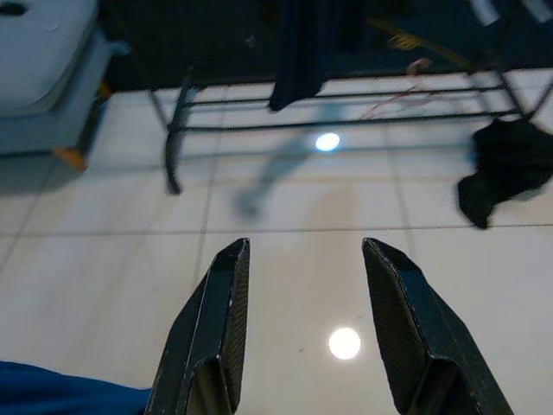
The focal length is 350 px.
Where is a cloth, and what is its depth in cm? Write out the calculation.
Location: (513, 149)
Endpoints: (476, 132), (521, 192)
Size in the image = √((521 − 476)² + (192 − 132)²) = 75 px
Real size ≈ 21.4 cm
Distance from the camera = focal length × real size ÷ size in the image = 350 × 21.4 ÷ 75 = 99.9 cm
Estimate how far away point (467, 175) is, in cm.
103.0
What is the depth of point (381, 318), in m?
0.09
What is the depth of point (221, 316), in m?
0.07
